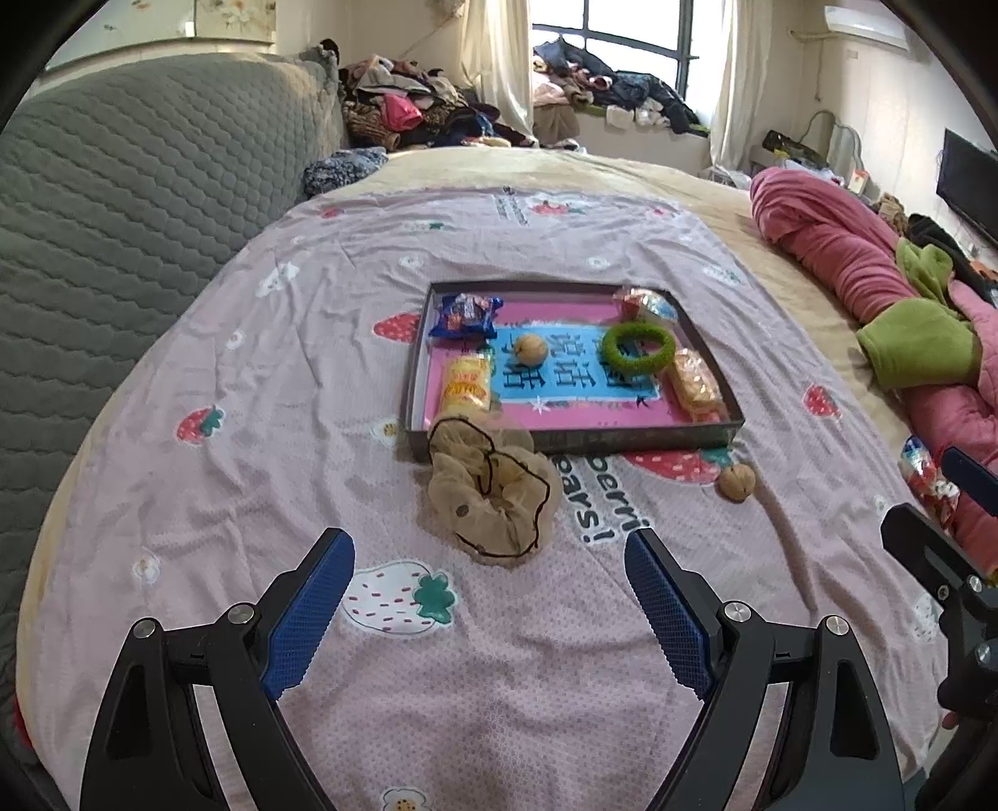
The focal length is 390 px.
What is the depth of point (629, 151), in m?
2.108
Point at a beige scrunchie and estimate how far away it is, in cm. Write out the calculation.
Position in the image: (493, 493)
Edges: (430, 459), (552, 518)
Apparent size = √((552 - 430)² + (518 - 459)²) = 136 px
Physical size ≈ 9.2 cm
Depth = focal length · physical size / apparent size = 390 · 9.2 / 136 = 26.4 cm
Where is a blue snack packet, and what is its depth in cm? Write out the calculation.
Position in the image: (465, 314)
Edges: (437, 313), (493, 321)
Apparent size = √((493 - 437)² + (321 - 313)²) = 57 px
Physical size ≈ 6.1 cm
Depth = focal length · physical size / apparent size = 390 · 6.1 / 57 = 41.7 cm
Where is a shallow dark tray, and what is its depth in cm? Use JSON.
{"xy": [572, 412], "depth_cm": 34.3}
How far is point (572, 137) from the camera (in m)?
2.042
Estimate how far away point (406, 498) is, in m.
0.284
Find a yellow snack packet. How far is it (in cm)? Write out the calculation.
Position in the image: (466, 383)
Edges: (442, 384), (490, 384)
Apparent size = 490 - 442 = 48 px
Physical size ≈ 4.1 cm
Depth = focal length · physical size / apparent size = 390 · 4.1 / 48 = 33.3 cm
